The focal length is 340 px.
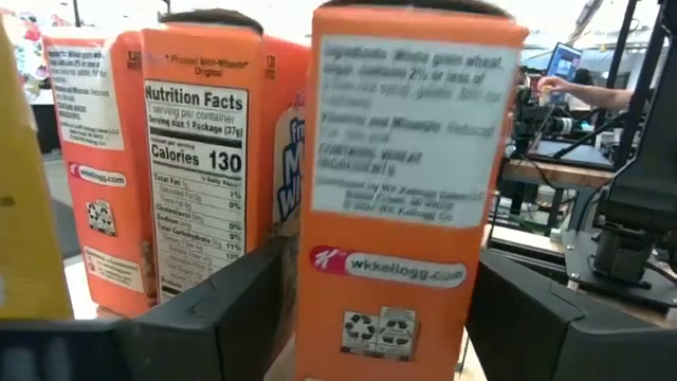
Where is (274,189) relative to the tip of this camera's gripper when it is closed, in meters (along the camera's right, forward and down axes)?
(-0.032, 0.002, -0.020)

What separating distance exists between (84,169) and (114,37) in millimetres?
53

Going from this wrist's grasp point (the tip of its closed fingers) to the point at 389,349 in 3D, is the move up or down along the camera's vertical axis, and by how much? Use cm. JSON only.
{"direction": "down", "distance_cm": 1.9}

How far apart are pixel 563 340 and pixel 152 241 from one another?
0.446 ft

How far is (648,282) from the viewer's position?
46.7 centimetres

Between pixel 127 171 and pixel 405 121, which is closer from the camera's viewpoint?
pixel 405 121

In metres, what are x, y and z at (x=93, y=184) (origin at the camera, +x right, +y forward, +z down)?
(-0.096, 0.132, -0.003)

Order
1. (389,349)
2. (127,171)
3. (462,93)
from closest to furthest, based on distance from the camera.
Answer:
1. (462,93)
2. (389,349)
3. (127,171)

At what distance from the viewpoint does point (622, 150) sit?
142.2 cm

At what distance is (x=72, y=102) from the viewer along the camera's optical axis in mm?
125

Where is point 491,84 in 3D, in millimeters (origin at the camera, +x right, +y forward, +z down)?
(27, 62, -20)

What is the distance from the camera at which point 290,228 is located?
126 millimetres

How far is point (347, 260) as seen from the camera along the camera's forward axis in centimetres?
7.7

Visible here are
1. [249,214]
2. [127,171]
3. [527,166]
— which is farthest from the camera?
[527,166]

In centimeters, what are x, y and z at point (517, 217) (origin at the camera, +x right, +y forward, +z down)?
(132.7, 255.6, 18.0)

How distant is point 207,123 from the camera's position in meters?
0.099

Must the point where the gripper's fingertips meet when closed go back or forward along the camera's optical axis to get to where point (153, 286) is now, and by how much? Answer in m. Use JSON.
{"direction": "forward", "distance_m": 0.030}

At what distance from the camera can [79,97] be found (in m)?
0.122

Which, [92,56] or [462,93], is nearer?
[462,93]

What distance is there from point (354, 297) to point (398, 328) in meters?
0.013

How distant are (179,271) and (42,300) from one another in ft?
0.188

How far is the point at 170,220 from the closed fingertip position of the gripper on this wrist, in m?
0.068

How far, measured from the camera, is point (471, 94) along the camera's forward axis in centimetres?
6.3

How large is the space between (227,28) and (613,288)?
0.554 meters

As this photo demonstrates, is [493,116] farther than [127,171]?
No

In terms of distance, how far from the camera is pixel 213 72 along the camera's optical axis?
0.094m

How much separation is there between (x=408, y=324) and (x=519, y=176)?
5.020 ft
